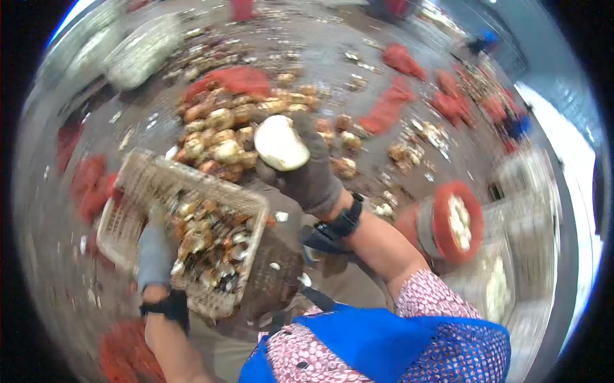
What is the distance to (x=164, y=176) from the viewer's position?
1.971ft

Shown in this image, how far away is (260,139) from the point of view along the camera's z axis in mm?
220

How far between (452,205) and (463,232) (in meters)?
0.134

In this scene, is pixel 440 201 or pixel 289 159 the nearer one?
pixel 289 159

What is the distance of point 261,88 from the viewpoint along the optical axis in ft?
2.741

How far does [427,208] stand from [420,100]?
40.89 inches

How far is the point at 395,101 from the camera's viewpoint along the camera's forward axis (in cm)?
116.2

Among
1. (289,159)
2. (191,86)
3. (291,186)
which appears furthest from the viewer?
(191,86)

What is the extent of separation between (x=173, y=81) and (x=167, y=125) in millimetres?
326

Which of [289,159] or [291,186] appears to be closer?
[289,159]

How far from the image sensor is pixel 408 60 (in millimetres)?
1271

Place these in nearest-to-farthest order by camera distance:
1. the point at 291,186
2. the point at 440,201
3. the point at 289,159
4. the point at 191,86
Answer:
the point at 289,159 < the point at 291,186 < the point at 440,201 < the point at 191,86

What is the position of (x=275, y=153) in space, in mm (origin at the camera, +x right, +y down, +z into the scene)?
(-40, -44, 223)

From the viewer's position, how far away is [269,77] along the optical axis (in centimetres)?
95.1

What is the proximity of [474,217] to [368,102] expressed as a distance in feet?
2.915

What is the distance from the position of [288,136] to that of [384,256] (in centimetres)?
22.5

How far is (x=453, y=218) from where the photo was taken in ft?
2.009

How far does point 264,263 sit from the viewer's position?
2.323 feet

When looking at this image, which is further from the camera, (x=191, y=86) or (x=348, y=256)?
(x=191, y=86)

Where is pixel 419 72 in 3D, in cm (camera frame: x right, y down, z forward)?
(96.4, -104.2, 129.1)

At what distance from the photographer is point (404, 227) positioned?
75.3 centimetres

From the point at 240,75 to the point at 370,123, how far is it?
0.770 meters

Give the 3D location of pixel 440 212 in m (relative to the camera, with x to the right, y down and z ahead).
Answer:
(0.459, 0.076, 0.576)
